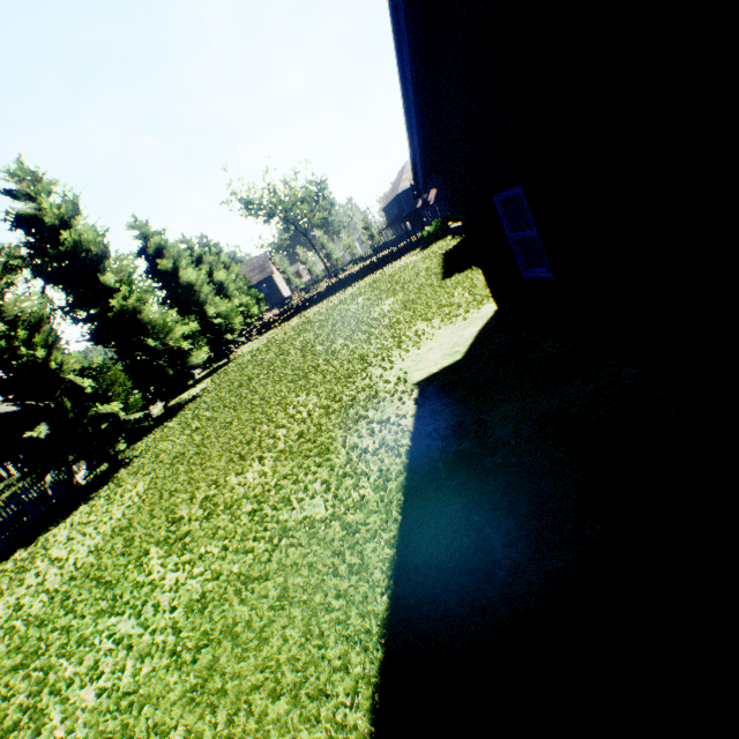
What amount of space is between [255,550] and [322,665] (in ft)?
7.45

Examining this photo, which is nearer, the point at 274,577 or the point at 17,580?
the point at 274,577

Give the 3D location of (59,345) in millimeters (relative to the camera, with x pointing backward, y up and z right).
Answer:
(-13852, 887, -11622)

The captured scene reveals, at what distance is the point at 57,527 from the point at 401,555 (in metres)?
12.9

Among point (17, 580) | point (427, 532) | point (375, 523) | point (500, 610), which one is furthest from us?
point (17, 580)

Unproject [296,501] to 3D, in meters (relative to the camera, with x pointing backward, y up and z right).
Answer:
(-5.74, -2.05, -1.14)

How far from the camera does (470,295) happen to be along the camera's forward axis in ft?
37.1

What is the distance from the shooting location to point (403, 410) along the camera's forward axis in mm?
6680

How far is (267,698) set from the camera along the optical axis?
10.2ft

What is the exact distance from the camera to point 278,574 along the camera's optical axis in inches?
171

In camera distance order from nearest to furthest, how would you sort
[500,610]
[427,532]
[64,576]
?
[500,610] → [427,532] → [64,576]

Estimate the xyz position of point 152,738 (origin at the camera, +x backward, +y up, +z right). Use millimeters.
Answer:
(-3344, -3339, -1959)

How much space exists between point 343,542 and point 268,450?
4279 mm

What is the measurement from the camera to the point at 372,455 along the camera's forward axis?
5.79 meters

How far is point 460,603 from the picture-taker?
3.02 m

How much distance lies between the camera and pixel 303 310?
33625 mm

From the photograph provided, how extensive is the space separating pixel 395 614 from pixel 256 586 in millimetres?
2062

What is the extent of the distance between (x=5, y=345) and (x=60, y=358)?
1667mm

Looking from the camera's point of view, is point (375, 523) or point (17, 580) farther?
point (17, 580)

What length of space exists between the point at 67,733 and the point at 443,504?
460 cm

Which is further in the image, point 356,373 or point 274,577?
point 356,373

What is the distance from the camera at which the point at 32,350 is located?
12.6 meters

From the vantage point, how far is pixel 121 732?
11.5 ft
